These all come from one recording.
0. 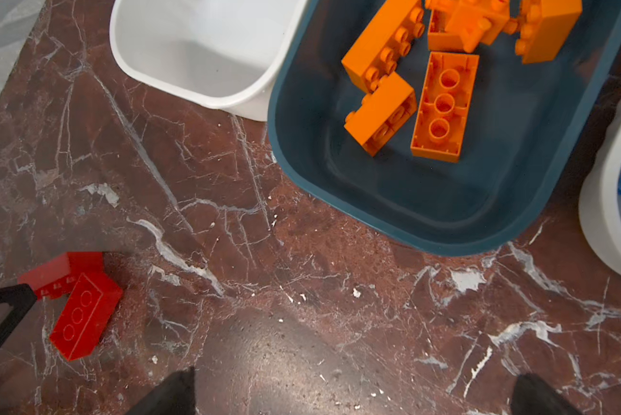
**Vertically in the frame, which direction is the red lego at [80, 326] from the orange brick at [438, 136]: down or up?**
Down.

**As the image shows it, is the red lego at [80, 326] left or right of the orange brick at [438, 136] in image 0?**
Left.

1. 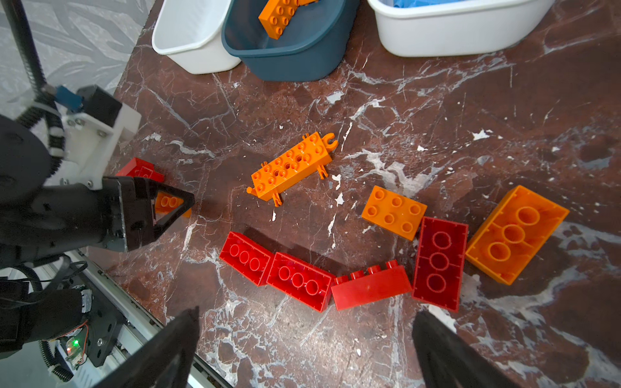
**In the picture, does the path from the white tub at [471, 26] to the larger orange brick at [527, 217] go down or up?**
Down.

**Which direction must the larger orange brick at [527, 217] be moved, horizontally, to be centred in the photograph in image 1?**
Left.

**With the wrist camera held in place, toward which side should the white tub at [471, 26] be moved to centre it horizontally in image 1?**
Left.

